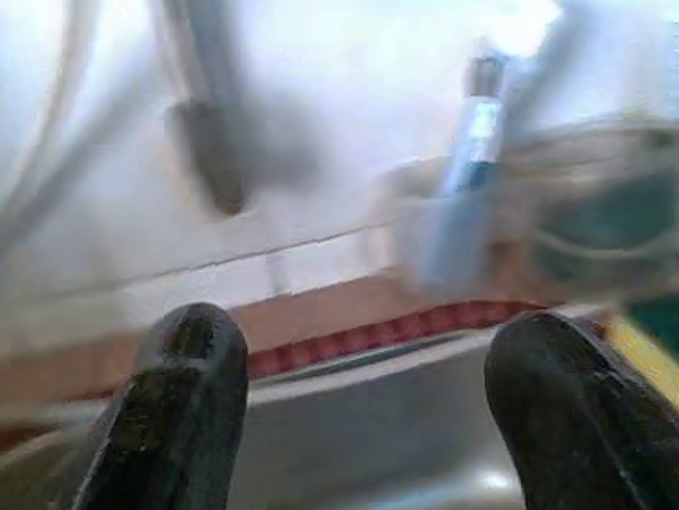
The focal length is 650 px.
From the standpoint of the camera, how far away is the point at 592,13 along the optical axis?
0.435 m

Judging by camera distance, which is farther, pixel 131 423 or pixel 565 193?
pixel 565 193

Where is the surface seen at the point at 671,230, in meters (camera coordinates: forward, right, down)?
(0.379, 0.192, -0.014)

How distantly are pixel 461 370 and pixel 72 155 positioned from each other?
27.6 cm

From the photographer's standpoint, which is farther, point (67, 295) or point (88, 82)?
point (67, 295)

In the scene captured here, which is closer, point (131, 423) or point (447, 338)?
point (131, 423)

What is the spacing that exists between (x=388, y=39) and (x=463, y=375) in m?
0.217

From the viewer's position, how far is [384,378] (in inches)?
16.05

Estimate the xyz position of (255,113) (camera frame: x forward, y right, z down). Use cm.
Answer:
(40.9, -5.3, -8.8)

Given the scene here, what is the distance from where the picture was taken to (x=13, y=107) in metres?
0.370

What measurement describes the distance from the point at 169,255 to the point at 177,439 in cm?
38.1

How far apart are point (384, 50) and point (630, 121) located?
0.567 feet

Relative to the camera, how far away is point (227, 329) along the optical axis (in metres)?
0.099

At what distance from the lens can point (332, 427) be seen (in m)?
0.419

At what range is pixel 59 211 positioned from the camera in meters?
0.402

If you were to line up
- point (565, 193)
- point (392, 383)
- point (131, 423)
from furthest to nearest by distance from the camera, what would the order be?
point (392, 383) > point (565, 193) > point (131, 423)

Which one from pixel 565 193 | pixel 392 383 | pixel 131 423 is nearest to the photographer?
pixel 131 423

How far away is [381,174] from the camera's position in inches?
17.61

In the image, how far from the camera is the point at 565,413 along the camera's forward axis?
3.09 inches

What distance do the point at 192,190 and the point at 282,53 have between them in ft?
0.339

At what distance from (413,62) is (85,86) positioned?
20.1 centimetres

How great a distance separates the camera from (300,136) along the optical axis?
42.2cm

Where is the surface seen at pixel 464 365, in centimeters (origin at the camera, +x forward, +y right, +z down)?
(41.0, 7.9, 7.1)
